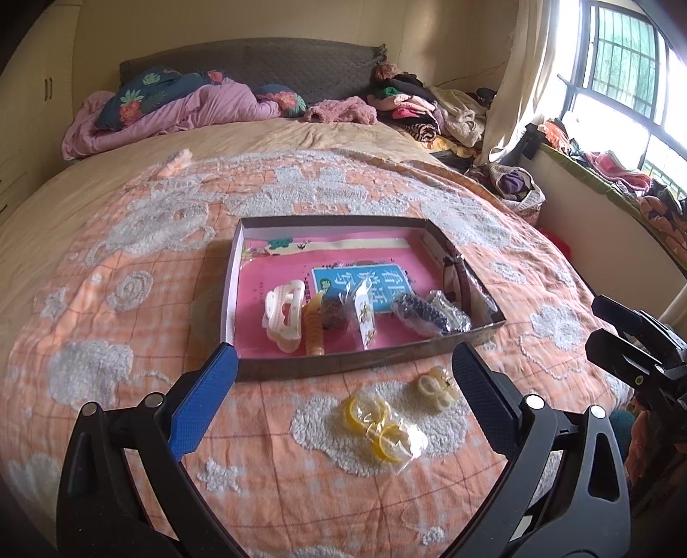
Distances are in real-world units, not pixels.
The Euclidean distance from pixel <202, 465> to pixel <460, 294> measures 31 centimetres.
From the lens, pixel <222, 319> is about 22 centimetres away.
Pixel <222, 319> and pixel <439, 342> sit about 21 centimetres from each other.
From the lens, pixel <196, 269> is about 31 centimetres away.
The depth of pixel <460, 294> is 29 centimetres.
The direct distance between pixel <287, 224> and pixel <469, 92> works out to 224 centimetres.
Pixel <287, 224> sits 38 centimetres from the camera.
